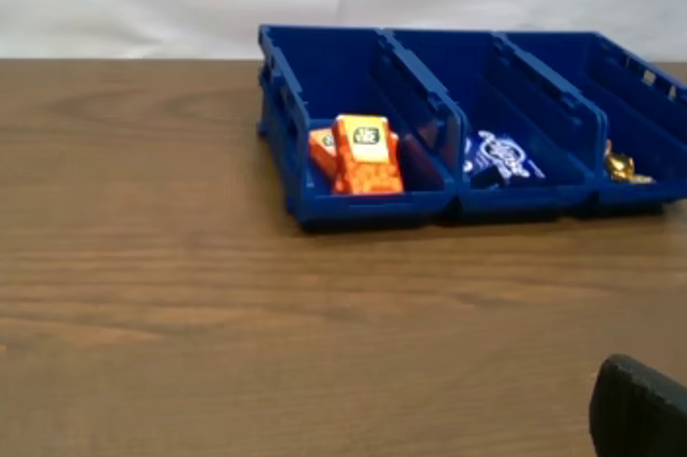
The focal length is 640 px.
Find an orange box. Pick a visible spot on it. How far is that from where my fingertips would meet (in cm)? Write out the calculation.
Where the fingertips would meet: pixel (275, 392), depth: about 9.6 cm
Orange box: pixel (367, 143), depth: about 41.2 cm
Ahead = object depth - fingertip depth = 41.2 - 9.6 = 31.6 cm
Right of the fingertips: about 6.1 cm
Down from the fingertips: about -4.5 cm
Distance = sqrt(ahead^2 + right^2 + down^2) = sqrt(31.6^2 + 6.1^2 + (-4.5)^2) = 32.5 cm
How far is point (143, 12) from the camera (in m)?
0.59
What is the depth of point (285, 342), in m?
0.33
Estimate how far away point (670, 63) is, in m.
0.73
